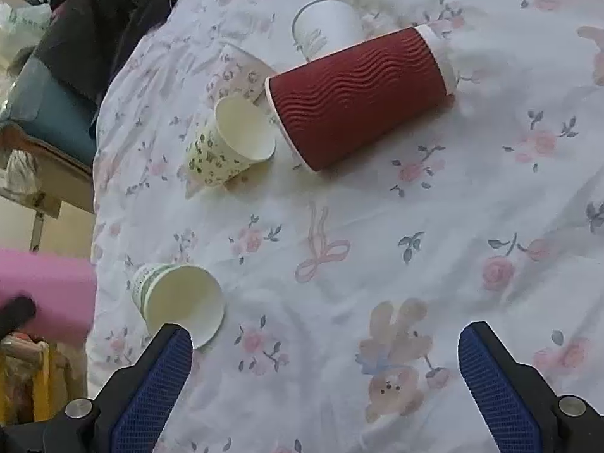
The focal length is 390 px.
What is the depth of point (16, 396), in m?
1.214
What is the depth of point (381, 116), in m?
0.265
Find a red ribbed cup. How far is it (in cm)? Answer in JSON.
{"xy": [334, 104], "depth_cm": 25.7}
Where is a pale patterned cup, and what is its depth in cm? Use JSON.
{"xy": [236, 138], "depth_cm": 32.9}
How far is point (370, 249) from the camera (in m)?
0.269
